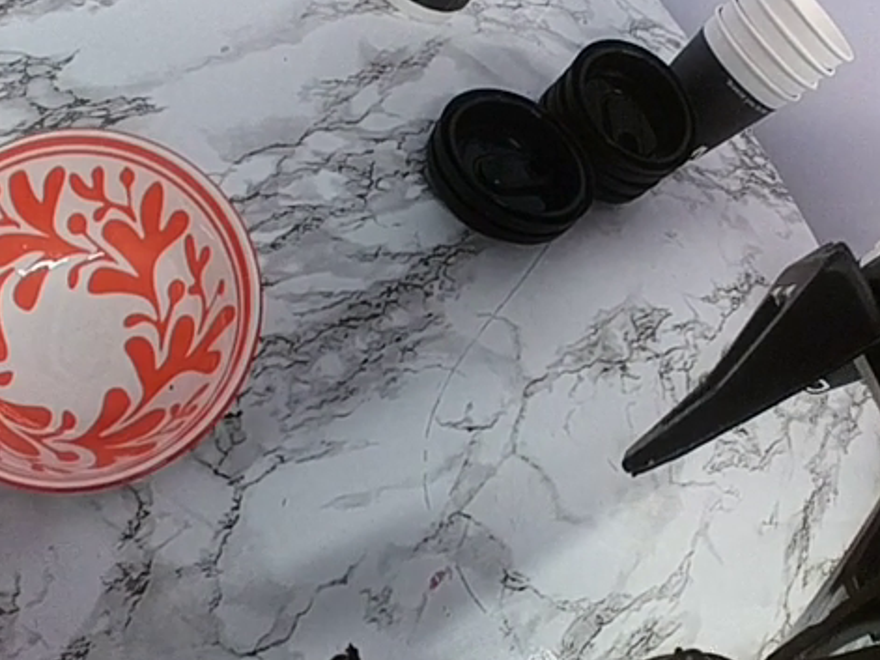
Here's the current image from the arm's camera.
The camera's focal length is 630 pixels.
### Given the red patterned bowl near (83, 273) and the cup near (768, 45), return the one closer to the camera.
red patterned bowl

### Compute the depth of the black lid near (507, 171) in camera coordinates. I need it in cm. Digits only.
32

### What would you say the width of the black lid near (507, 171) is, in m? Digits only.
0.09

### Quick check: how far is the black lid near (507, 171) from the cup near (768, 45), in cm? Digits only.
20

